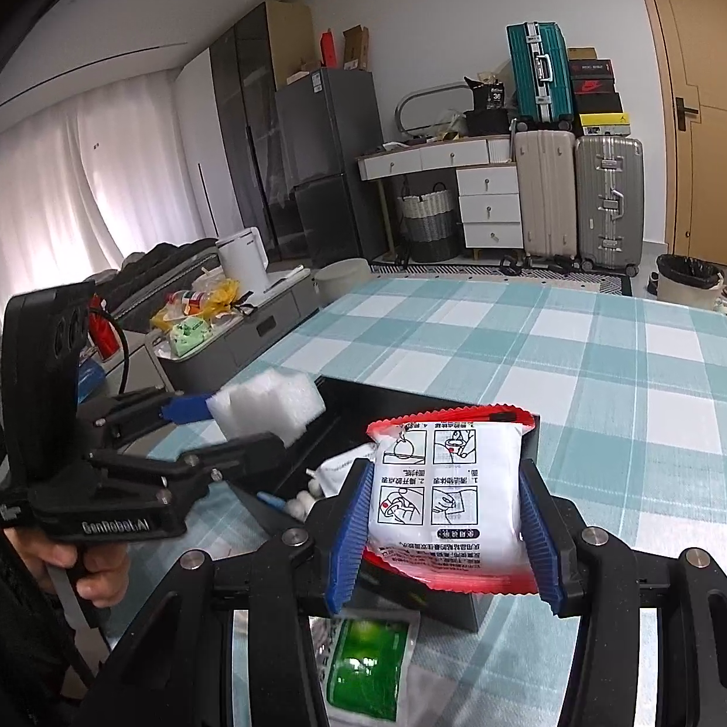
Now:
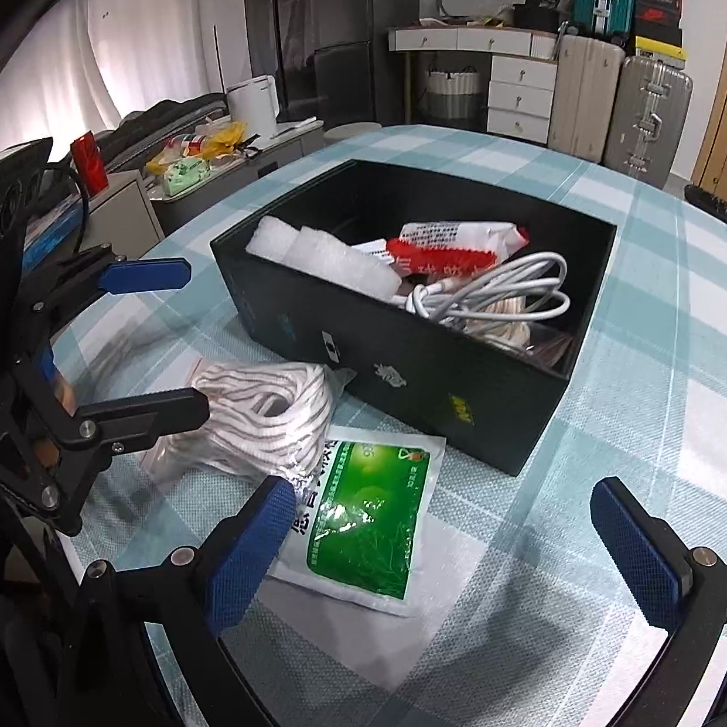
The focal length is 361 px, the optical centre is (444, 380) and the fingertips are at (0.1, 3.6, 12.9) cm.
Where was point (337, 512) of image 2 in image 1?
[344, 667]
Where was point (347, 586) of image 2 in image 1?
[356, 714]
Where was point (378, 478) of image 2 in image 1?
[372, 643]
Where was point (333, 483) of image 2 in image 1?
[339, 649]
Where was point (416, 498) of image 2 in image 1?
[399, 656]
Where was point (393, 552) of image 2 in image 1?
[385, 692]
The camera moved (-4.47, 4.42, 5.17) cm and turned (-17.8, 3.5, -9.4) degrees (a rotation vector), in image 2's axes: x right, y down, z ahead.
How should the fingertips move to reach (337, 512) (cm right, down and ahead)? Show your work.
Same point in image 1: (344, 667)
Lens distortion: too large to triangulate
Depth by eye ≈ 12.9 cm
Right of the camera ≈ -4.1 cm
Down from the camera ≈ 5.1 cm
From the fingertips = (right, down, depth) - fingertips = (-4.1, 5.1, 12.9) - (0.1, 3.6, 12.9) = (-4.2, 1.5, 0.0) cm
Between the fingers? maybe
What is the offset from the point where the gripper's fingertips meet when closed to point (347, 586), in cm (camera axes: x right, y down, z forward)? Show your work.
Same point in image 1: (356, 714)
Lens distortion: too large to triangulate
Depth by eye ≈ 11.9 cm
Right of the camera ≈ -3.7 cm
Down from the camera ≈ 7.9 cm
From the fingertips = (right, down, depth) - fingertips = (-3.7, 7.9, 11.9) - (0.1, 3.6, 12.9) = (-3.8, 4.3, -1.0) cm
Between the fingers? no
